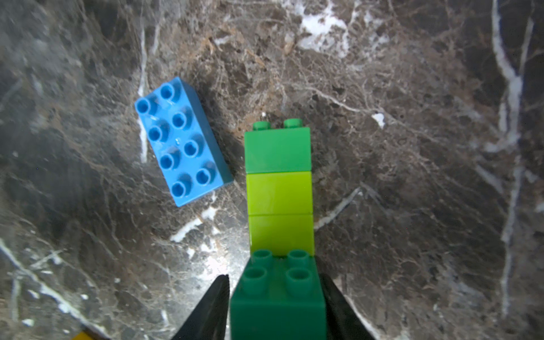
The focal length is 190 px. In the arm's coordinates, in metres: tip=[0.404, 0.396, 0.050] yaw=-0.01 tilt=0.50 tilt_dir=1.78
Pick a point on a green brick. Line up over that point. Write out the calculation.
Green brick: pixel (278, 309)
Spot straight below the gripper: (270, 283)
Gap right in the picture: about 0.007 m
Gap up in the picture: about 0.009 m (measured parallel to the ground, though from here the point appears below the landing spot)
Picture right, in the arm's axes = (cos(yaw), sin(yaw)) = (cos(-0.01), sin(-0.01)) = (1.000, -0.010)
Picture up, in the arm's axes = (-sin(yaw), cos(yaw)) = (0.010, 1.000)
Move = gap right * picture right + gap up * picture up = 0.007 * (1.000, -0.010) + 0.009 * (0.010, 1.000) = (0.007, 0.009) m
New position = tip + move = (0.404, 0.396) + (0.007, 0.009) = (0.411, 0.405) m
Length of the move = sqrt(0.007^2 + 0.009^2) = 0.011 m
Lined up already (within 0.02 m)? 0.011 < 0.02, so yes
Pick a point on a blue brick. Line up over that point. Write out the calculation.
Blue brick: pixel (193, 167)
Spot straight below the gripper: (270, 283)
Gap right in the picture: about -0.046 m
Gap up in the picture: about 0.055 m
Picture right, in the arm's axes = (cos(yaw), sin(yaw)) = (cos(-0.01), sin(-0.01)) = (1.000, -0.010)
Picture up, in the arm's axes = (-sin(yaw), cos(yaw)) = (0.010, 1.000)
Move = gap right * picture right + gap up * picture up = -0.046 * (1.000, -0.010) + 0.055 * (0.010, 1.000) = (-0.045, 0.055) m
New position = tip + move = (0.404, 0.396) + (-0.045, 0.055) = (0.359, 0.451) m
Length of the move = sqrt((-0.045)^2 + 0.055^2) = 0.071 m
Lined up already (within 0.02 m)? 0.071 >= 0.02, so no
